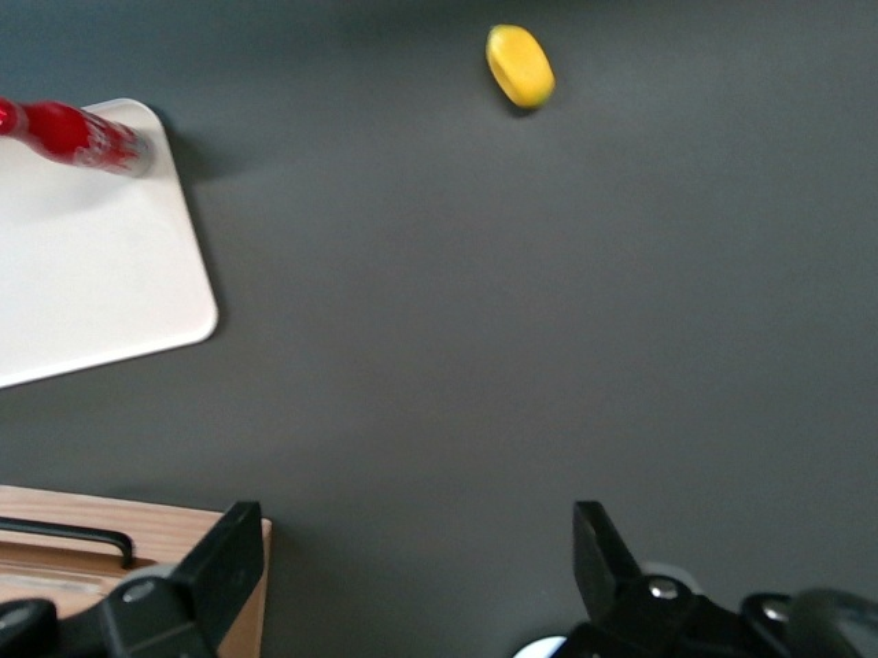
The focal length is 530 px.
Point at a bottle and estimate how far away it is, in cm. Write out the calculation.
Position in the image: (69, 136)
Edges: (64, 162), (81, 110)
Span in the image = sqrt((81 - 64)^2 + (162 - 110)^2) = 55 px
Real span ≈ 4.9 cm
Depth = focal length * real span / span in the image = 530 * 4.9 / 55 = 47.2 cm
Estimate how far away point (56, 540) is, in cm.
53.2
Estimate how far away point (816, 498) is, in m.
0.643
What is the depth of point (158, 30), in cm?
54.4
